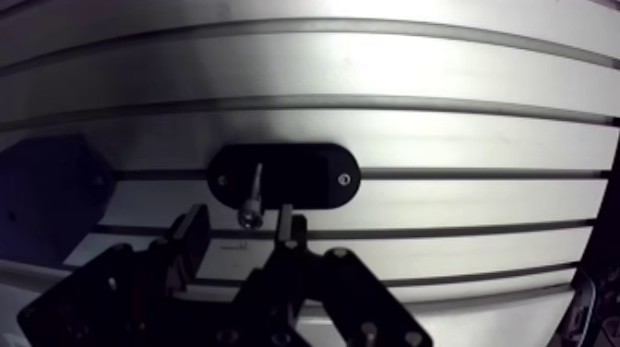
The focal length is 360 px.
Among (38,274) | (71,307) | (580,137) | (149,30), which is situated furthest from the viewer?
(38,274)

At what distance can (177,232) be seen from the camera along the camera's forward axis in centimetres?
14.4

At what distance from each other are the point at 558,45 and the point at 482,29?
0.073 m

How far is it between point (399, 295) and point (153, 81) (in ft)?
0.849

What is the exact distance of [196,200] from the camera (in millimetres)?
254

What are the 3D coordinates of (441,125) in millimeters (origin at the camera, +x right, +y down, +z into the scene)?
(92, -39, 226)

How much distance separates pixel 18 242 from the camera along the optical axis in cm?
19.4

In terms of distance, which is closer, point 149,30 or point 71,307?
point 71,307

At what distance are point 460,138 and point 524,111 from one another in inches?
2.37

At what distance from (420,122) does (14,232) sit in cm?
30.1

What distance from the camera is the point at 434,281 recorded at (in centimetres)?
28.5

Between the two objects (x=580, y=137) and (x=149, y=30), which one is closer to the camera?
(x=149, y=30)

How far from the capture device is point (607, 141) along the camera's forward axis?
0.223 m

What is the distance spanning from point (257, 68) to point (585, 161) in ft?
0.901

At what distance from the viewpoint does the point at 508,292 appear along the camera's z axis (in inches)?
11.36

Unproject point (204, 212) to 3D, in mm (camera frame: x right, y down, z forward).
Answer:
(-50, 15, 170)

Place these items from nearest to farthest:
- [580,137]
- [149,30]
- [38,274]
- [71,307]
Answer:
[71,307], [149,30], [580,137], [38,274]

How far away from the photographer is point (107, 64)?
21.1cm

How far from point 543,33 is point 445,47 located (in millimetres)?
83

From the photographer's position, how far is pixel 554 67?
204 mm

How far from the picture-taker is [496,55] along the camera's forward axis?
0.670 feet

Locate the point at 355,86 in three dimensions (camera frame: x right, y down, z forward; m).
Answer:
(0.031, -0.061, 0.217)

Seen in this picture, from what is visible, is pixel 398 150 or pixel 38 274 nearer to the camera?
pixel 398 150
